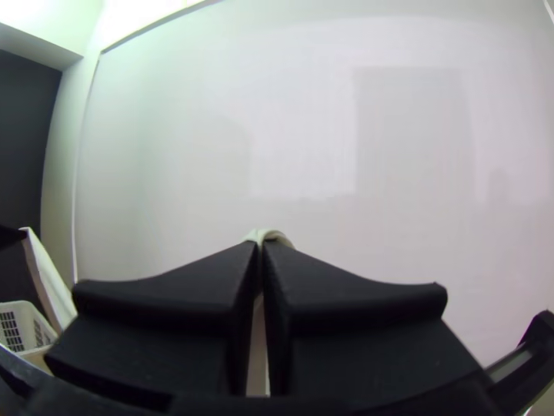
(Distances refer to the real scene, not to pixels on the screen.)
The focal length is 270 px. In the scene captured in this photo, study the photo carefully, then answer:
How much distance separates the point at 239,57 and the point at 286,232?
0.49 m

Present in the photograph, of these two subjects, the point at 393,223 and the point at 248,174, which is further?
the point at 248,174

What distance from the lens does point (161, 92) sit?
0.75m

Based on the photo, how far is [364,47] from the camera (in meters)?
0.53

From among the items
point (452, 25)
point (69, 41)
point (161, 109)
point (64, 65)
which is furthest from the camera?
point (64, 65)

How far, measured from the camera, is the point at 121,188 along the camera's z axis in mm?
811

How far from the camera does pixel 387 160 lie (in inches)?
20.66

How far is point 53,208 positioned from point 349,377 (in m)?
1.61

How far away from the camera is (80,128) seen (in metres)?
0.95

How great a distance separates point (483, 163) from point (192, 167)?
73.5 centimetres

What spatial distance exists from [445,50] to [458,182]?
321mm

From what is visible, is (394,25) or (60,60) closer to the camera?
(394,25)

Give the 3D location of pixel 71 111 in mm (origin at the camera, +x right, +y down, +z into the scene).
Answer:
(-1087, -478, 1012)

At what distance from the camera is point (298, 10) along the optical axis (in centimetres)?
58.5

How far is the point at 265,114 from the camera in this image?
0.62 m

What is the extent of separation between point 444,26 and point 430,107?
247 mm

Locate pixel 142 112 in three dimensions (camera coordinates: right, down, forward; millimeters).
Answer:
(-462, -319, 782)

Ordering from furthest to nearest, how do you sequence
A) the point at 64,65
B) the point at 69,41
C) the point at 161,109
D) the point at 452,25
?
1. the point at 64,65
2. the point at 69,41
3. the point at 161,109
4. the point at 452,25

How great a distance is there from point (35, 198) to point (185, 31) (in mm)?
1363

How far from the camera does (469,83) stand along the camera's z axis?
1.451 ft

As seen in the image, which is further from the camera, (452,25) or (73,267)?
(73,267)

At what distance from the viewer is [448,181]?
476 millimetres

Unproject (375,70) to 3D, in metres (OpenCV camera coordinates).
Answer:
(0.237, -0.312, 0.525)
